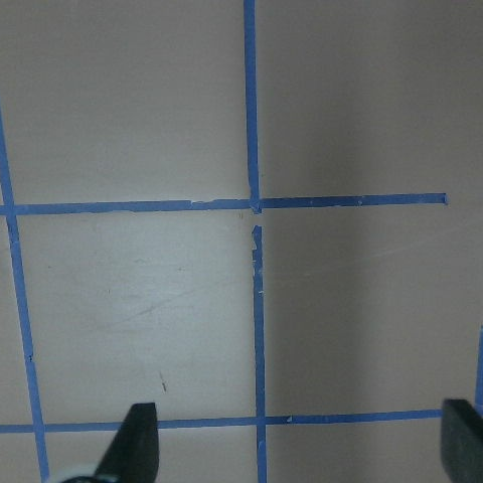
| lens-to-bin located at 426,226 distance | Bin not visible. |
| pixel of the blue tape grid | 258,302 |
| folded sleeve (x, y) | No folded sleeve visible. |
